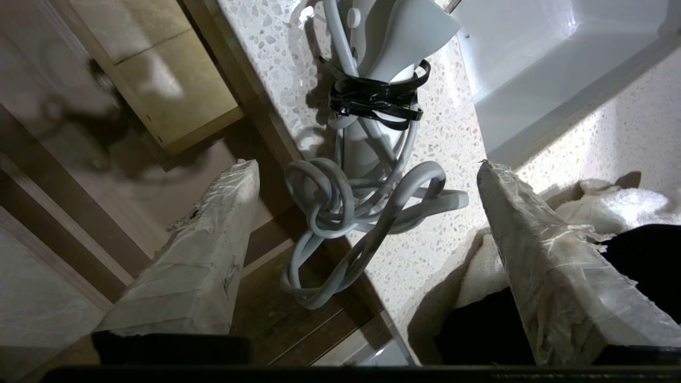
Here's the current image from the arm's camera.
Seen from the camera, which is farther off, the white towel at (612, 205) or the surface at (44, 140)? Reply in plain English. Probably the surface at (44, 140).
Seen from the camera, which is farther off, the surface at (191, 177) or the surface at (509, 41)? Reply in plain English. Probably the surface at (191, 177).
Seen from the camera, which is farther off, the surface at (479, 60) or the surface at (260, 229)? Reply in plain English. Probably the surface at (260, 229).
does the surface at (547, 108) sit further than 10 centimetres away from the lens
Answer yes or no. Yes
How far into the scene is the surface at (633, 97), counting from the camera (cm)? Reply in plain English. I'd estimate 33.3 centimetres.
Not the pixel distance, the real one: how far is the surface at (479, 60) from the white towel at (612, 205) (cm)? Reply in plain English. About 21.4 centimetres, straight-line.
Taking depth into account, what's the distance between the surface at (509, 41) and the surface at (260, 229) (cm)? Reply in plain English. About 62.5 centimetres.
